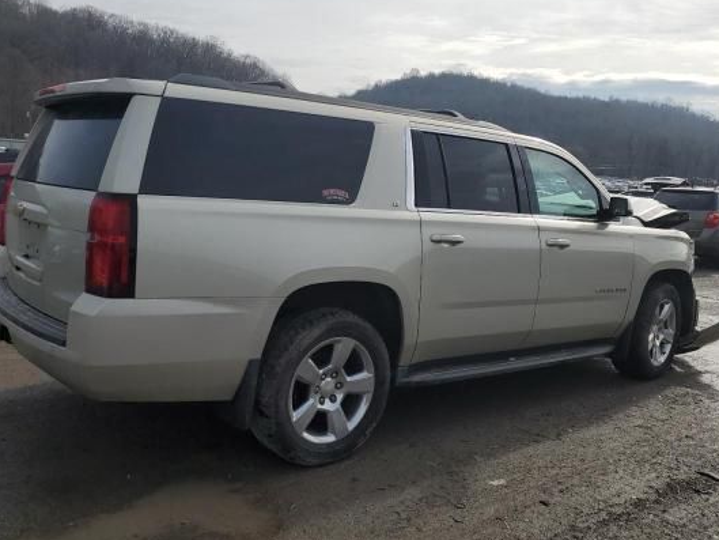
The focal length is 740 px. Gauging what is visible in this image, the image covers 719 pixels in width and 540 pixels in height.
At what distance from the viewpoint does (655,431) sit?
4880 mm

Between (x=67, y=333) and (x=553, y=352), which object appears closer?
(x=67, y=333)

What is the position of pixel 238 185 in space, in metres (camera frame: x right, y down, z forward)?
(-0.59, -0.41, 3.56)

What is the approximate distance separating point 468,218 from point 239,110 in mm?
1589

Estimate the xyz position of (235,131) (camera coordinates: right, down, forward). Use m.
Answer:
(-0.61, -0.69, 3.63)

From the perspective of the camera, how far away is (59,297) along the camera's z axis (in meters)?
3.55

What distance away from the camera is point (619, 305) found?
224 inches

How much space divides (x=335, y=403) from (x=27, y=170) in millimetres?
2224

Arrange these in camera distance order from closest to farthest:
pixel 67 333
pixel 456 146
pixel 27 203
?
pixel 67 333, pixel 27 203, pixel 456 146

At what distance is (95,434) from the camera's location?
425cm

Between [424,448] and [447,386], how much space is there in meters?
1.35

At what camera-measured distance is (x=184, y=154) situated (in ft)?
11.2

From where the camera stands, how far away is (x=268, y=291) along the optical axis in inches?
141

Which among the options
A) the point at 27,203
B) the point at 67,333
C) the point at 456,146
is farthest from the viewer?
the point at 456,146

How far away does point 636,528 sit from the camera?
3.53 m

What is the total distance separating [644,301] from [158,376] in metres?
4.17

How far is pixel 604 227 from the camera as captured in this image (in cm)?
555

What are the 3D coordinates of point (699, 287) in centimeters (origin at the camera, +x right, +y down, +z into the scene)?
(557, 29, 1223)

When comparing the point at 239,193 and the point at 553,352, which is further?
the point at 553,352

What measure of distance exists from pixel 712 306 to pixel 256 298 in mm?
8432

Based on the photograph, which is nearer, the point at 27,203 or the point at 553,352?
the point at 27,203

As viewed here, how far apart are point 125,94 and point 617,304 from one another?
3.93m

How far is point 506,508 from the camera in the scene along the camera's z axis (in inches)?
144
